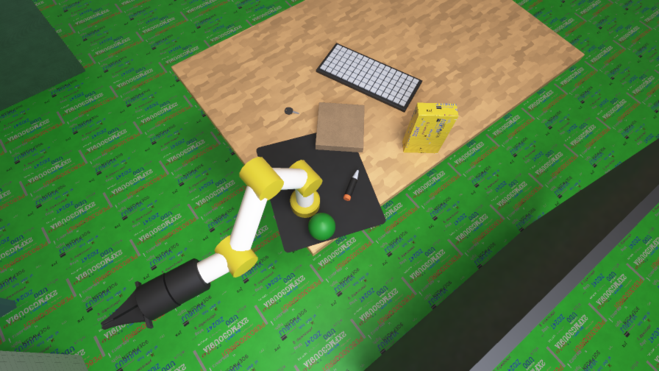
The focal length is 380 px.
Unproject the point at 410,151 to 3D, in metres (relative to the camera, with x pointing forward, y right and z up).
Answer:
(1.064, 0.224, 0.095)

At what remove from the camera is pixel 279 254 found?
186.6 centimetres

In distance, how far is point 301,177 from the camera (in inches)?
31.60

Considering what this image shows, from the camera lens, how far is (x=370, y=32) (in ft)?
4.151

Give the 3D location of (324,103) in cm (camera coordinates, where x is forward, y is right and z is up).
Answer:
(110.2, -1.4, 23.6)

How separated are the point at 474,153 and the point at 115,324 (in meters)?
1.936

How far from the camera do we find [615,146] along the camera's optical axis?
7.218 feet

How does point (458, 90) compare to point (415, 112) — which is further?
point (458, 90)

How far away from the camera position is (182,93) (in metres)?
2.262

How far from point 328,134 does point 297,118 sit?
0.116 m

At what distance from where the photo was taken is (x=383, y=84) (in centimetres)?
115.2

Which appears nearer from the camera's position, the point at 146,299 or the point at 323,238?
the point at 146,299

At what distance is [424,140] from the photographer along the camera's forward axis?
1.012 metres

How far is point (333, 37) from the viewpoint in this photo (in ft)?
4.100

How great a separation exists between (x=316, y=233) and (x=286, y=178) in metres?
0.207

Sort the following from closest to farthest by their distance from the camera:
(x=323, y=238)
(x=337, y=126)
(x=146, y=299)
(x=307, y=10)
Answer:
(x=146, y=299)
(x=323, y=238)
(x=337, y=126)
(x=307, y=10)

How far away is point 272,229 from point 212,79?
3.066 ft
